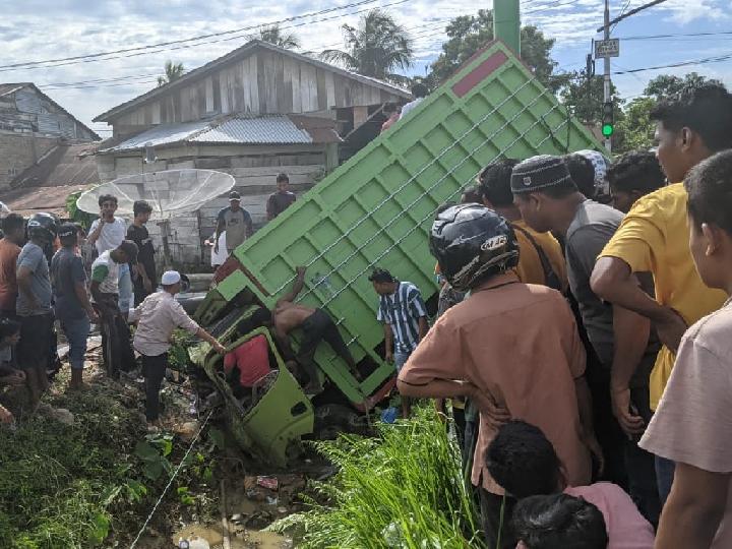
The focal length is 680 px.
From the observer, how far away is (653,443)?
1.32 metres

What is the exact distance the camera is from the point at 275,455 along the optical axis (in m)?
5.38

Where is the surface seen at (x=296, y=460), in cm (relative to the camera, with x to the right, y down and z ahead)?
(-56, 150, 550)

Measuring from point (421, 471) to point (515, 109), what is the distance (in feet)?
13.9

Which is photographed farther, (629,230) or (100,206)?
(100,206)

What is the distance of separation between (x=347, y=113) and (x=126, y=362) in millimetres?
10061

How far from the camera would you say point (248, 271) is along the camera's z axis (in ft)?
19.2

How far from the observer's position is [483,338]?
6.99ft

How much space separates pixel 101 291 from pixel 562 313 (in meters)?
5.55

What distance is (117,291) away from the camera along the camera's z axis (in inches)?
270

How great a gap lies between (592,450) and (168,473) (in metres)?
3.61

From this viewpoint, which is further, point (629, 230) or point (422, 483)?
point (422, 483)

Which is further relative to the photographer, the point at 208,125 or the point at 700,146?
the point at 208,125

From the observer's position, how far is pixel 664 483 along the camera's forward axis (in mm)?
1968

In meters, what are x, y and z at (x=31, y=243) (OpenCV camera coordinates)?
(-2.80, -0.26, 5.70)

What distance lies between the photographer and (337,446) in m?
5.06

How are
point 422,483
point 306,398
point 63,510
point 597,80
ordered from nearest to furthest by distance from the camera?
1. point 422,483
2. point 63,510
3. point 306,398
4. point 597,80

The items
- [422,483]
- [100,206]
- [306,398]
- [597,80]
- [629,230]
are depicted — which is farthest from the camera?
[597,80]

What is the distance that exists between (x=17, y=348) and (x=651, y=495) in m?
5.22

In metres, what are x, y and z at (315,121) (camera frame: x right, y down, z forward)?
(-1.11, -3.39, 15.08)

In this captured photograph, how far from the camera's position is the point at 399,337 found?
5.50 m

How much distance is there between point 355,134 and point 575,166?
39.8ft

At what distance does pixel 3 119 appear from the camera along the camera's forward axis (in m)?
26.3
